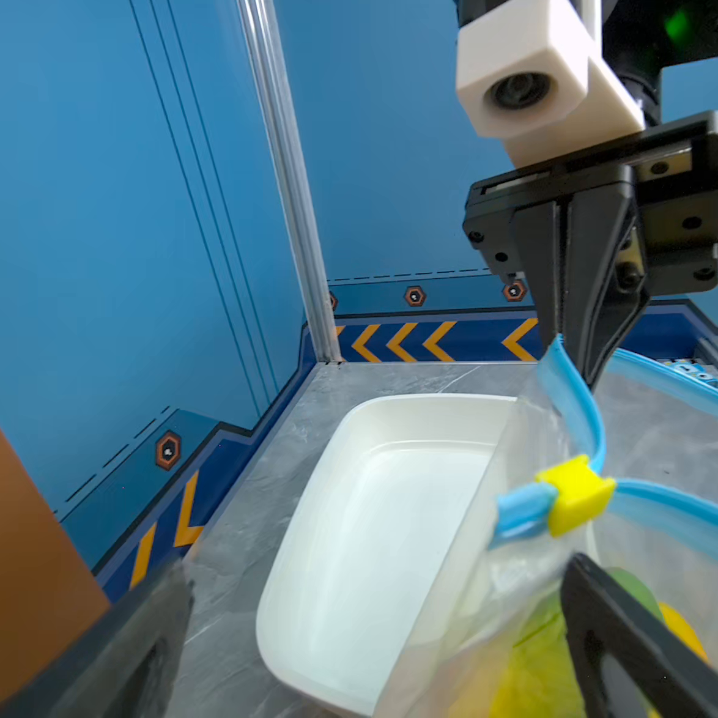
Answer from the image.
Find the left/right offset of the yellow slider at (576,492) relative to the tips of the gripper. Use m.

Right: 0.048 m.

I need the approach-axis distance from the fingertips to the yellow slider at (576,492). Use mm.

11 mm.

